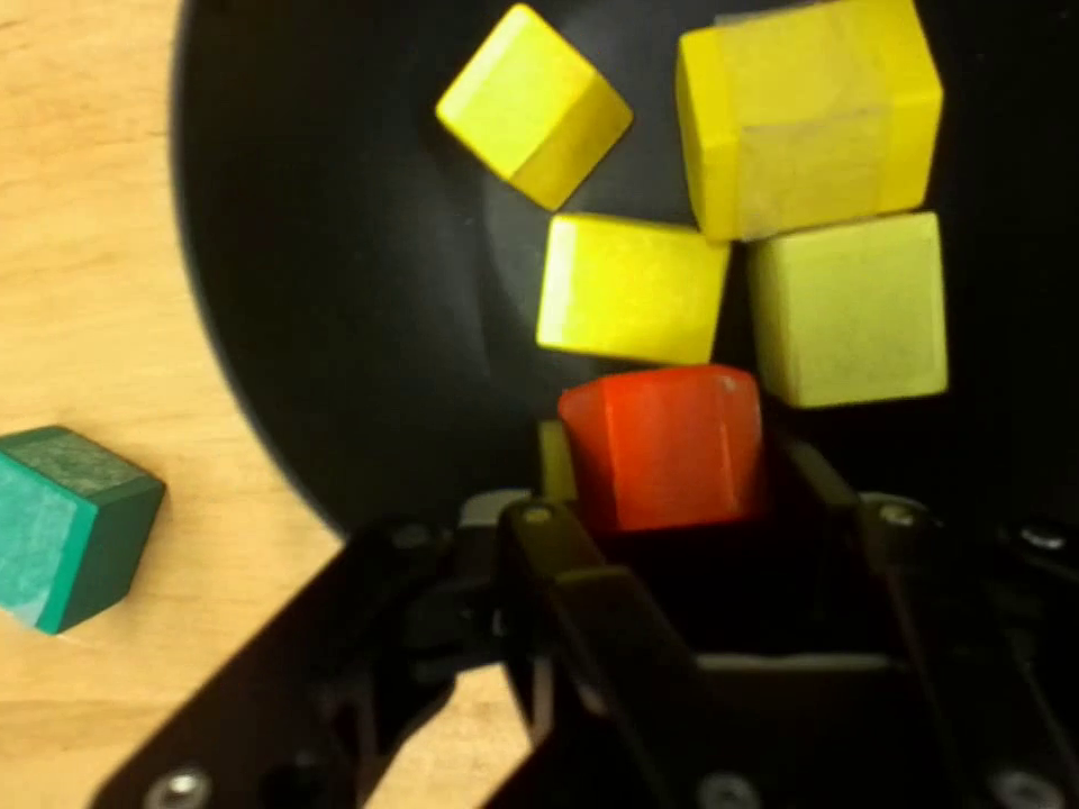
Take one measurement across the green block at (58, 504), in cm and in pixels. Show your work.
Real size ≈ 4.9 cm
Endpoints: (16, 618), (84, 437)
Size in pixels = √((84 − 16)² + (618 − 437)²) = 193 px
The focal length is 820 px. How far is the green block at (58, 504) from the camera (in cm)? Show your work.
Depth = focal length × real size / size in pixels = 820 × 4.9 / 193 = 20.8 cm
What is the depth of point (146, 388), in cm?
22.7
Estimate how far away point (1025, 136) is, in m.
0.159
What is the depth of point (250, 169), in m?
0.146
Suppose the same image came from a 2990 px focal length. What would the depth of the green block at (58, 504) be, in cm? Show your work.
Depth = focal length × real size / size in pixels = 2990 × 4.9 / 193 = 75.9 cm
